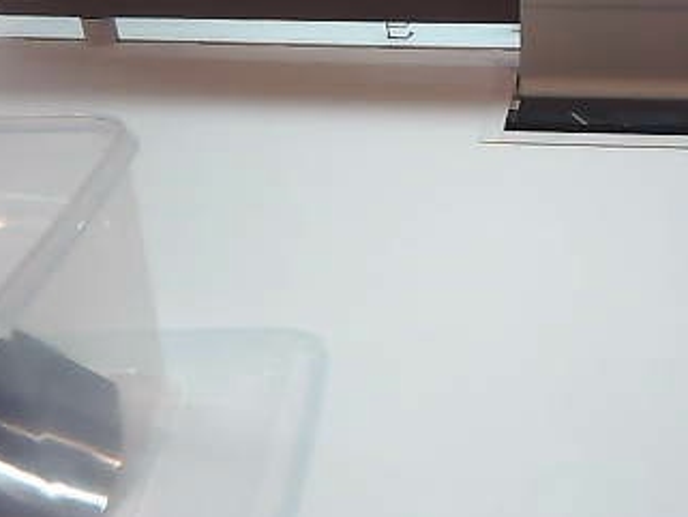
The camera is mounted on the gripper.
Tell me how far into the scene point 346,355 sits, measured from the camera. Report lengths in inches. About 15.3in.
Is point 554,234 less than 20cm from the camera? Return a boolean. False
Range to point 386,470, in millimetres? About 331mm.
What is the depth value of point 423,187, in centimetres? About 50.7cm.
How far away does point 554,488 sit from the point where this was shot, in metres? About 0.314m.
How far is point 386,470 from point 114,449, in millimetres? About 95mm.
